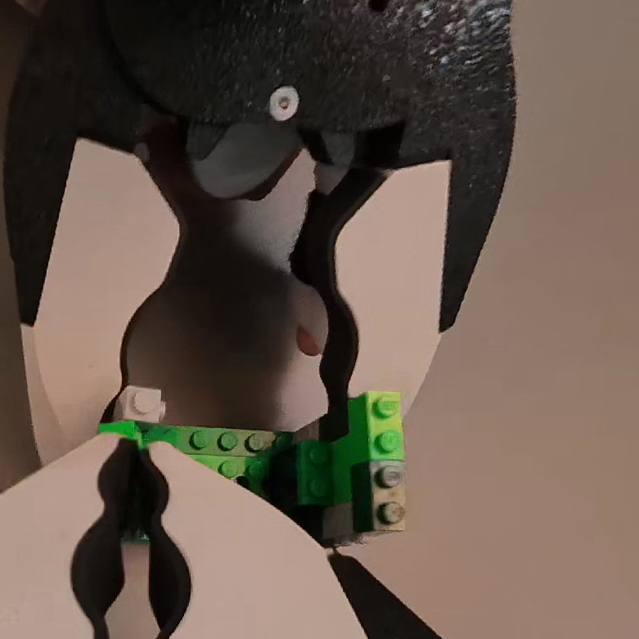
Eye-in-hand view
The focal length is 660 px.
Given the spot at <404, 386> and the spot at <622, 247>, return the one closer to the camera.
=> the spot at <404, 386>
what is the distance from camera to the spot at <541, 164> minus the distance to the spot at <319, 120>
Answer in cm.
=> 15.0 centimetres
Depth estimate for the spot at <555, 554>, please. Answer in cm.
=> 24.1 centimetres
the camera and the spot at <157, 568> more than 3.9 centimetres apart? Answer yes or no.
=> yes
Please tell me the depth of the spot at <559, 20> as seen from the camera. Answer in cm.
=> 33.3 centimetres
